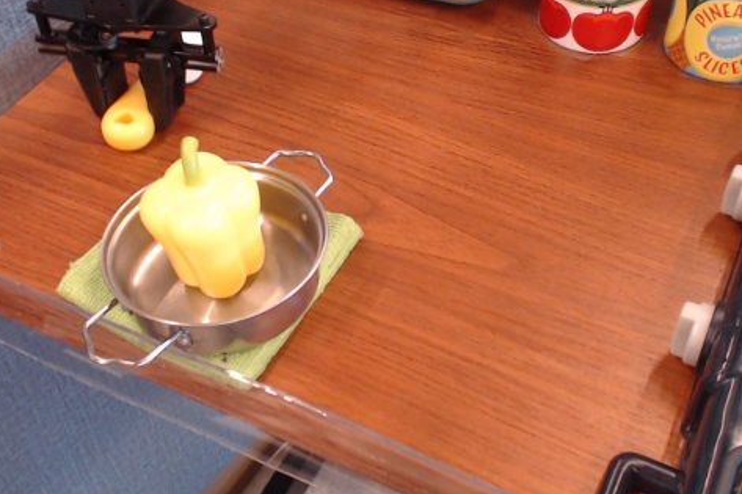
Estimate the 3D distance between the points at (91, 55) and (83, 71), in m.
0.01
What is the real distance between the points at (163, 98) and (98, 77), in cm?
3.7
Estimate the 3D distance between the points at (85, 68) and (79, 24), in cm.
2.4
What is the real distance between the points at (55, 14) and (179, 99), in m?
0.08
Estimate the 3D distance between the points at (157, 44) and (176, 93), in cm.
4.2
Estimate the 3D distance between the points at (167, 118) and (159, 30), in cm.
5.3
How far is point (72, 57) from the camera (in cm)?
49.6
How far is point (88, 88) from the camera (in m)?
0.51
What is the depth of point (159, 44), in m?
0.49
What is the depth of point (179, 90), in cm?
52.7
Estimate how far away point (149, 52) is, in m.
0.49
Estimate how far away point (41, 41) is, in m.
0.51
